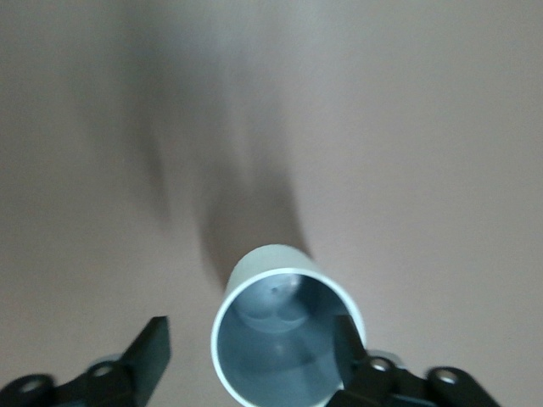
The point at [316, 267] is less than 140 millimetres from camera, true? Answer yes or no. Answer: No.
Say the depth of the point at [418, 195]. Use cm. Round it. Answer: 26 centimetres.
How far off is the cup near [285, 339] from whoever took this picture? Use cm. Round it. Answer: 23 centimetres.
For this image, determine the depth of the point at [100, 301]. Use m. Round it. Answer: 0.25 metres.
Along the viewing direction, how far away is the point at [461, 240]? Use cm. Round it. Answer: 26 centimetres.
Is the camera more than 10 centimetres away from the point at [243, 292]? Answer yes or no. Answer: Yes.
